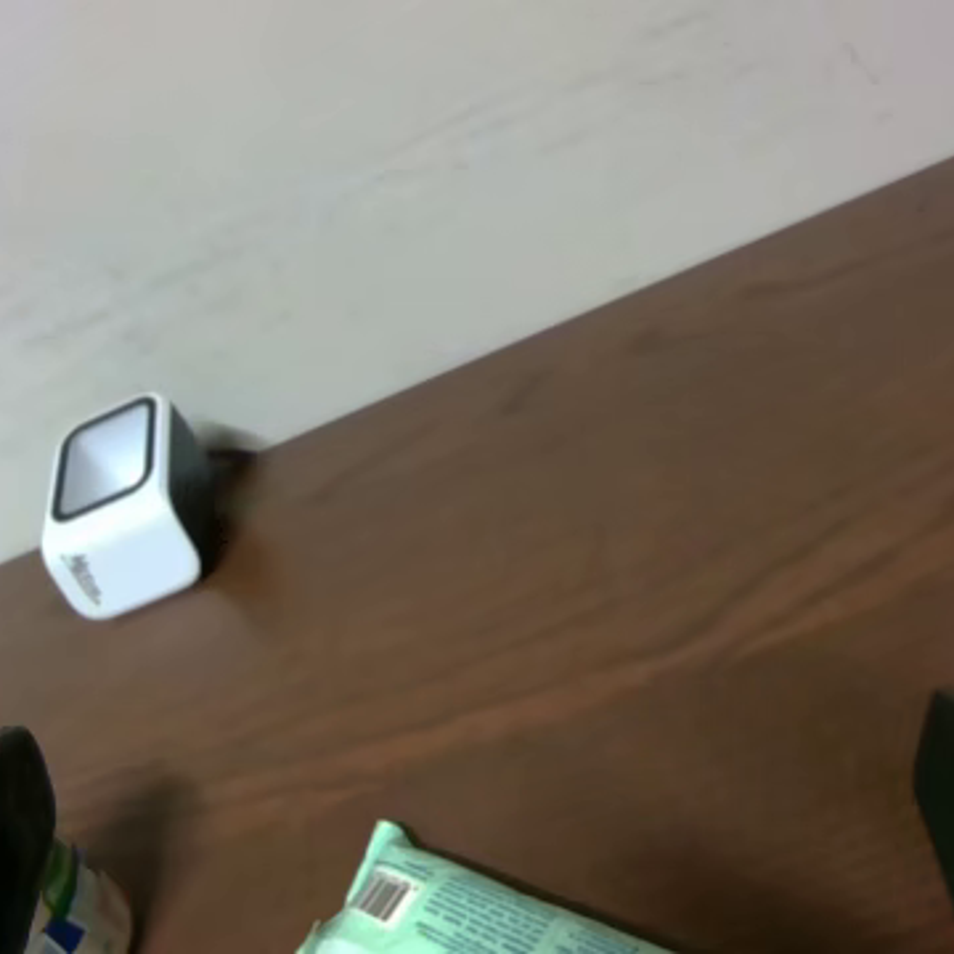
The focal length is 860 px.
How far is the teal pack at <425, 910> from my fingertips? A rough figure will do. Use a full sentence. The Euclidean distance from the gripper fingertips to the teal pack at <425, 910> is 0.18 m.
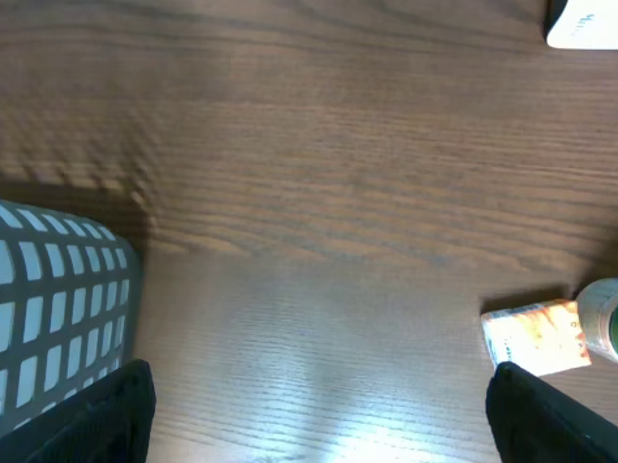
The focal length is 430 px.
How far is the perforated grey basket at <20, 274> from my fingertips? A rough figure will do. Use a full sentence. The Euclidean distance from the gripper fingertips to the perforated grey basket at <20, 274> is 0.20 m.
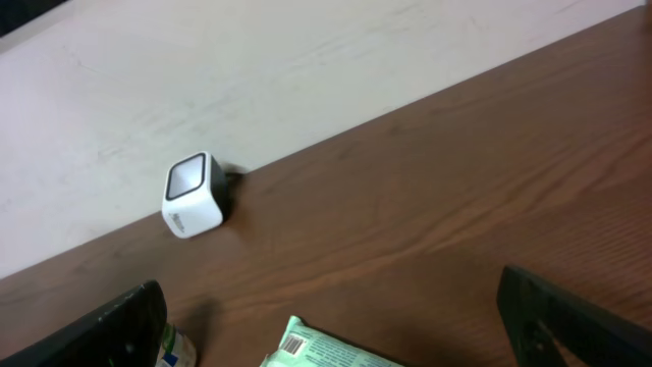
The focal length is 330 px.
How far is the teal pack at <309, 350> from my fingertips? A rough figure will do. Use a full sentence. The Euclidean distance from the gripper fingertips to the teal pack at <309, 350> is 0.18 m.
